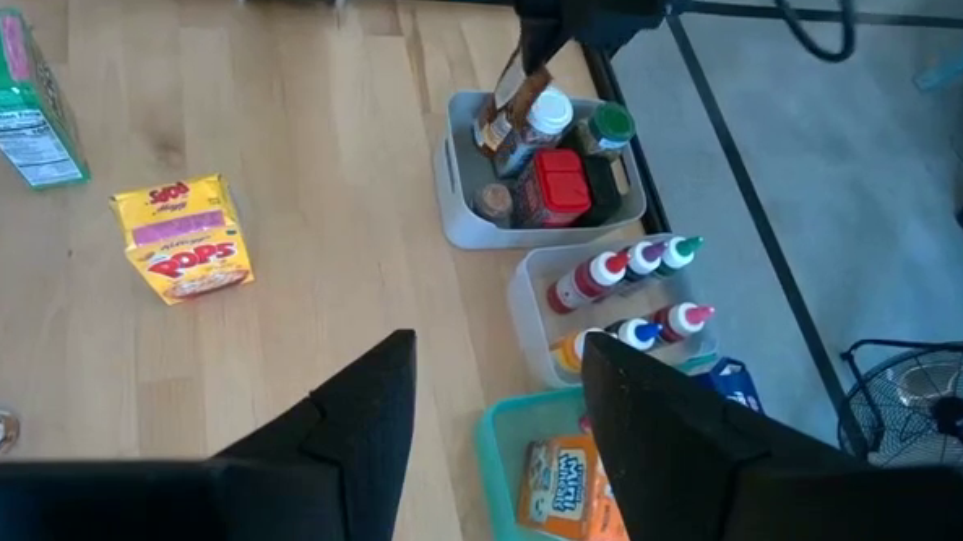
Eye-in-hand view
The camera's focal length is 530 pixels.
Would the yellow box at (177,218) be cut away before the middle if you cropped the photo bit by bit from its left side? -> yes
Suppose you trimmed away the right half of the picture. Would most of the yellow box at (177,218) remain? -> yes
